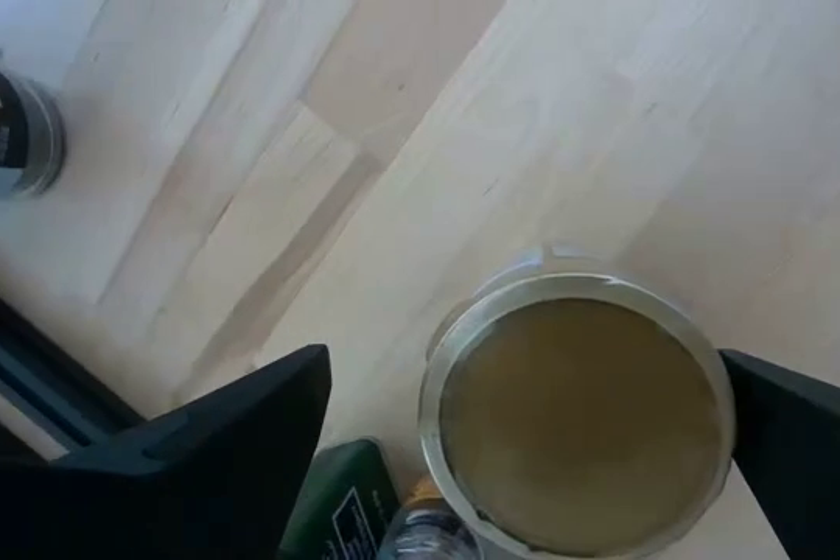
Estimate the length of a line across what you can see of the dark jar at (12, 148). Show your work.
Actual size ~ 4.9 cm
Edge pixels: (12, 78), (12, 198)
Size in pixels = 198 - 78 = 120 px
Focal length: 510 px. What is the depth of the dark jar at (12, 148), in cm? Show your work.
Depth = focal length * actual size / size in pixels = 510 * 4.9 / 120 = 20.8 cm
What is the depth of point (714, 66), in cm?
18.0
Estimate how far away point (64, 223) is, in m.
0.230
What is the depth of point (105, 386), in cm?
23.7
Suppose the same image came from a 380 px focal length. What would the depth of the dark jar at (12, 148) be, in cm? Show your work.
Depth = focal length * actual size / size in pixels = 380 * 4.9 / 120 = 15.5 cm
